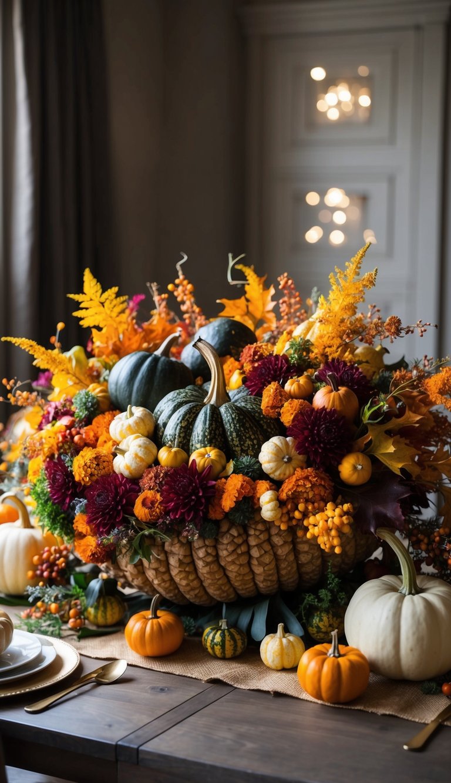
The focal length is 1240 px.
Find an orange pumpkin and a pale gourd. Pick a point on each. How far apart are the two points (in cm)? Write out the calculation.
Orange pumpkin: pixel (333, 672), depth ~ 185.8 cm
Pale gourd: pixel (280, 457), depth ~ 202.1 cm
Difference across the image ~ 32.1 cm
Depth difference = 202.1 - 185.8 = 16.3 cm
Straight-line distance = sqrt(difference across the image**2 + depth difference**2) = sqrt(32.1**2 + 16.3**2) = 36.0 cm
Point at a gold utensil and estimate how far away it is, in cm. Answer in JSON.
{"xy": [91, 676], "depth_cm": 195.3}
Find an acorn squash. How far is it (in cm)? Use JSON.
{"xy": [147, 376], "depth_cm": 227.1}
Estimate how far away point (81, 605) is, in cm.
224.6
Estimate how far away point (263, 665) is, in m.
2.016
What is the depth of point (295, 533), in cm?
204.8
